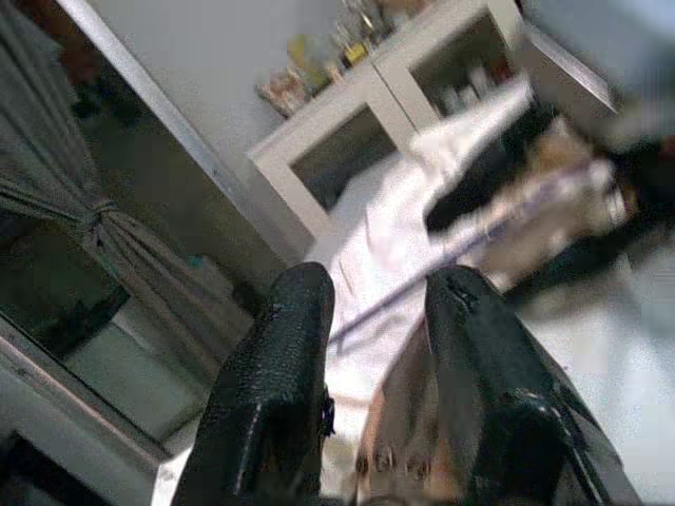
Question: Taking 51 cm as the threshold, is pixel (317,102) beyond it from the camera? (yes/no)
Answer: yes

Question: how far apart pixel (15,178) and pixel (169,302)
Use cm. Digits only.
Answer: 51.8

Question: Between pixel (432,331) and pixel (317,102), how far is it in cm? Digits only.
Answer: 98.7

Question: Distance of pixel (169,302) from the lens in cm? Digits only.
Answer: 129.2

Question: Range to pixel (432,331) in cm? Digits only.
Answer: 9.4

Question: How far is pixel (438,352) away from pixel (429,297) in cm? Digits only.
Answer: 1.3

